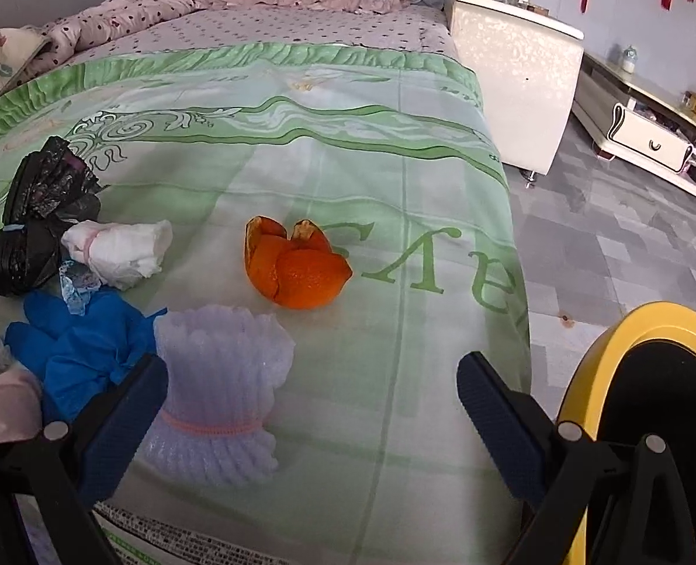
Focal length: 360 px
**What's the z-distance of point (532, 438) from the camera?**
0.070 metres

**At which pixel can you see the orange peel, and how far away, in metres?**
(297, 265), 0.175 metres

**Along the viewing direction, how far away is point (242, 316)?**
0.130 metres

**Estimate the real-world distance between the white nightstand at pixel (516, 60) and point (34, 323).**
1.258 metres

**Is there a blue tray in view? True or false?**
False

